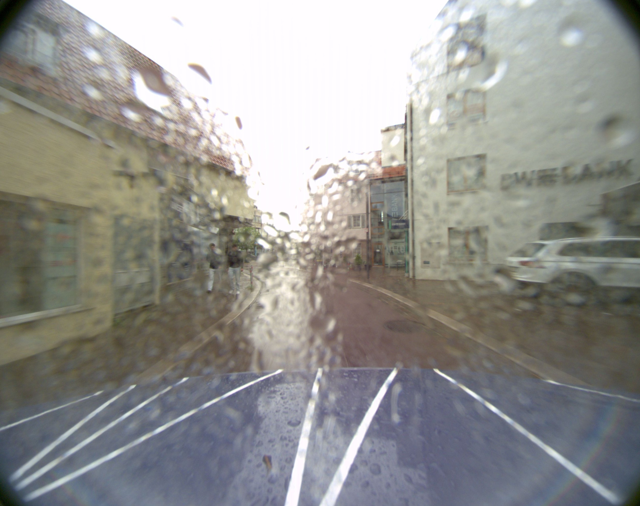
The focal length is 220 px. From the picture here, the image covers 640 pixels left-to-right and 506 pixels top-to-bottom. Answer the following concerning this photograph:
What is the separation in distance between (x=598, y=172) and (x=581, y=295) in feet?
23.4

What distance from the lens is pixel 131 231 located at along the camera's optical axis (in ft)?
16.3

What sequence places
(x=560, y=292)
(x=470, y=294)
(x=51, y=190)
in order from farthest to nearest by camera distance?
(x=470, y=294)
(x=560, y=292)
(x=51, y=190)

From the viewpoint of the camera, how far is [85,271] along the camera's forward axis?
4.02 m

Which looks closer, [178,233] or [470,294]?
[178,233]

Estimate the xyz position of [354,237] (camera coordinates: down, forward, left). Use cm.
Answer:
(-173, 2130, -314)

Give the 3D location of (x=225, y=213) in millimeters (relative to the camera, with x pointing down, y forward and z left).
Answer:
(-2121, 11384, 4844)

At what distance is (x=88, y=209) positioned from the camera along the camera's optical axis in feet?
13.1

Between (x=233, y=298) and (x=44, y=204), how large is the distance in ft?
18.1

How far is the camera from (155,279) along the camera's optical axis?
5.51 metres

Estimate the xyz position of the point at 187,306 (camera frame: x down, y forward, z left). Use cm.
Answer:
(159, 704, 419)

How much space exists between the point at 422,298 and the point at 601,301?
623cm

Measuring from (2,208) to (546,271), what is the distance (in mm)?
10226

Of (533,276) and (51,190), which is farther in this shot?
(533,276)

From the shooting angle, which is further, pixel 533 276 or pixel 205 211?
pixel 205 211

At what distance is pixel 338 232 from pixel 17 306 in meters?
19.4

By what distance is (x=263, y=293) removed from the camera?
9660 millimetres

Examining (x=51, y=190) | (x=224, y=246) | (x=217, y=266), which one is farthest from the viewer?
(x=224, y=246)

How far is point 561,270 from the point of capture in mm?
5337

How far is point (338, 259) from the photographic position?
1832 centimetres

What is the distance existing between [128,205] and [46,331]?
3.15m

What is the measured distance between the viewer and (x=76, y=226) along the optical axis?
4.01 meters

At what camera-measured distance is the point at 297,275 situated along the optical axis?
16.0 m
